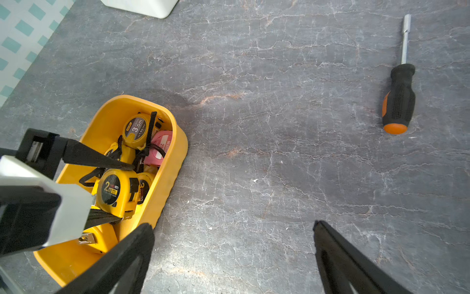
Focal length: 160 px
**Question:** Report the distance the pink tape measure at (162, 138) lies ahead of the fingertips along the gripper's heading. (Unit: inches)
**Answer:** 7.5 in.

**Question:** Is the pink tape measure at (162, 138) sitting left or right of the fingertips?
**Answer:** Left.

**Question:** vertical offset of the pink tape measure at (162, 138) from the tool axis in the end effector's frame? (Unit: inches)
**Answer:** Down by 1.3 in.

